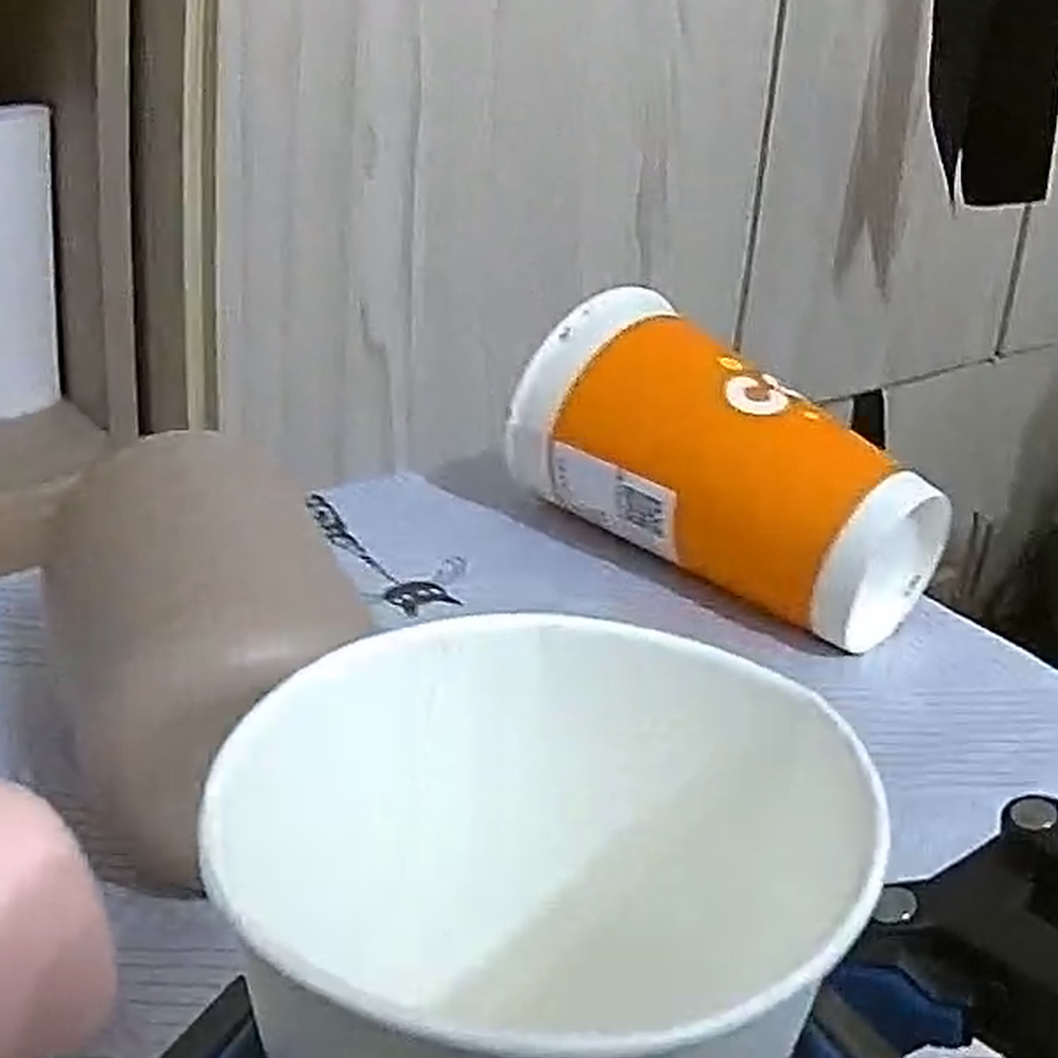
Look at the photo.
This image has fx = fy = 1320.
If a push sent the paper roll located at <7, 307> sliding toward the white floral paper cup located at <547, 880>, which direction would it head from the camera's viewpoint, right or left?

Right

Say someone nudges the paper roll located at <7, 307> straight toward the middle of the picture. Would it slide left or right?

Right

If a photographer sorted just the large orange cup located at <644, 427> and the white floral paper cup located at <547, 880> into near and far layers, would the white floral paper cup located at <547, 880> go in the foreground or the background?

The foreground

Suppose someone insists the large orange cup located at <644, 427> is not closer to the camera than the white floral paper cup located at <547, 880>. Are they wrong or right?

Right

